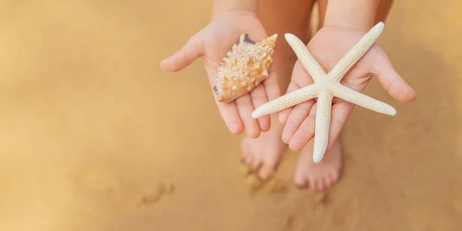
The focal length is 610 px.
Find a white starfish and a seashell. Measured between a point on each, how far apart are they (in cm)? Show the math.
White starfish: pixel (327, 88), depth: about 51.6 cm
Seashell: pixel (243, 67), depth: about 54.1 cm
Difference across the image: about 7.4 cm
Depth difference = 54.1 - 51.6 = 2.5 cm
Straight-line distance = sqrt(difference across the image^2 + depth difference^2) = sqrt(7.4^2 + 2.5^2) = 7.8 cm
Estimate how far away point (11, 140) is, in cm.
70.9
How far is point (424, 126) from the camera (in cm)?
68.7
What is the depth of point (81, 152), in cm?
69.7
